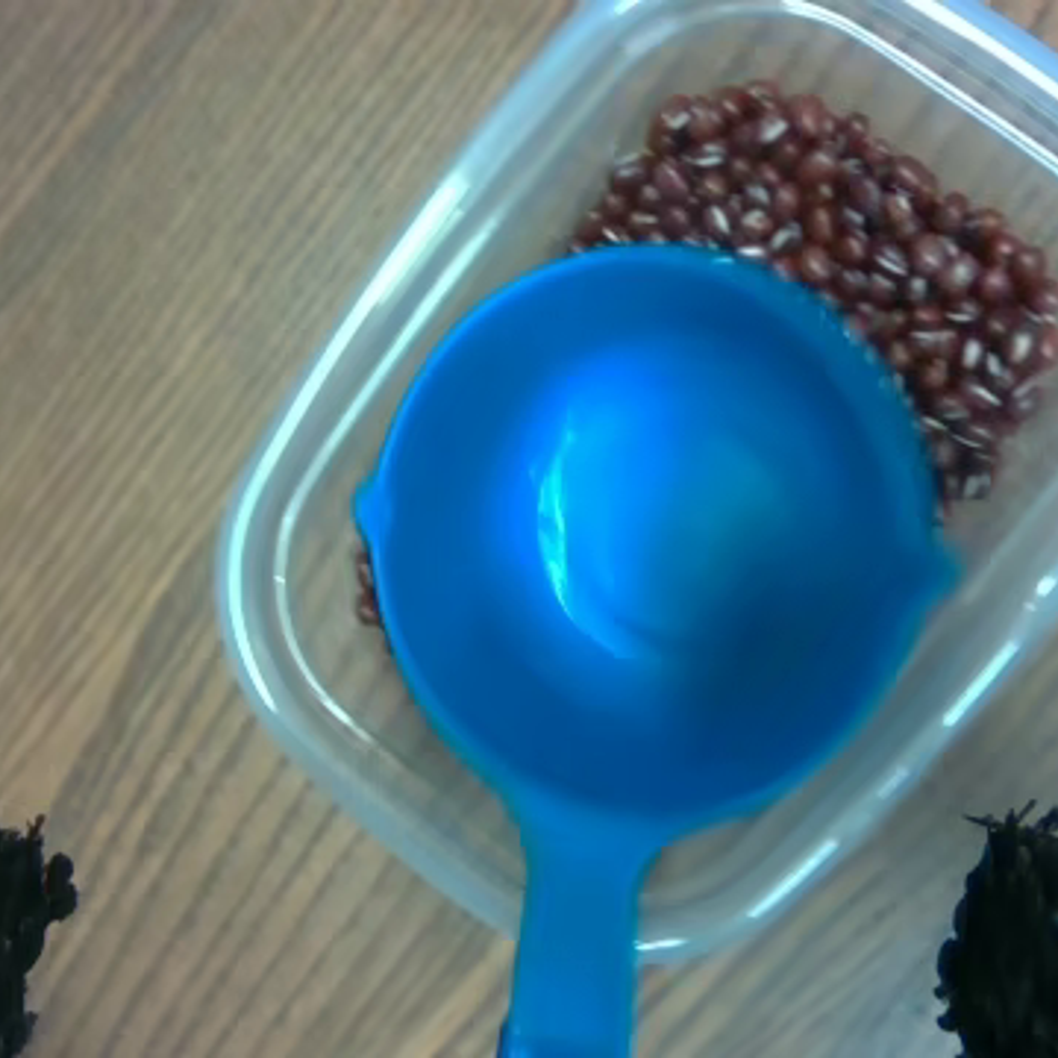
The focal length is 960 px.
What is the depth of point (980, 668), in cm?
14.8
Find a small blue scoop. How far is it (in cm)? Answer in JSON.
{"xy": [648, 504], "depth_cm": 16.9}
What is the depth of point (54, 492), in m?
0.247
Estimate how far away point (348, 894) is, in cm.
23.6
